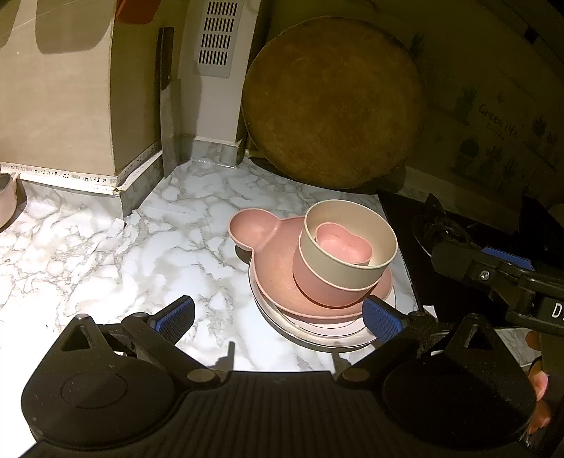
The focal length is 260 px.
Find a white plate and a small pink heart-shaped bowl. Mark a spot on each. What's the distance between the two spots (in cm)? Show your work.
White plate: at (317, 336), depth ≈ 28.2 cm
Small pink heart-shaped bowl: at (344, 243), depth ≈ 33.0 cm
Offset in the image plane ≈ 11.2 cm
Depth offset = 33.0 - 28.2 = 4.8 cm
Straight-line distance = √(offset in the image plane² + depth offset²) = √(11.2² + 4.8²) = 12.2 cm
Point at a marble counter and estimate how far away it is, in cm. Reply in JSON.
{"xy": [106, 254], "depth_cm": 32.3}
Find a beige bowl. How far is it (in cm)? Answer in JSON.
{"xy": [338, 261], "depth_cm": 24.7}
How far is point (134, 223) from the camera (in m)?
0.383
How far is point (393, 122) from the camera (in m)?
0.464
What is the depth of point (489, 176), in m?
0.661
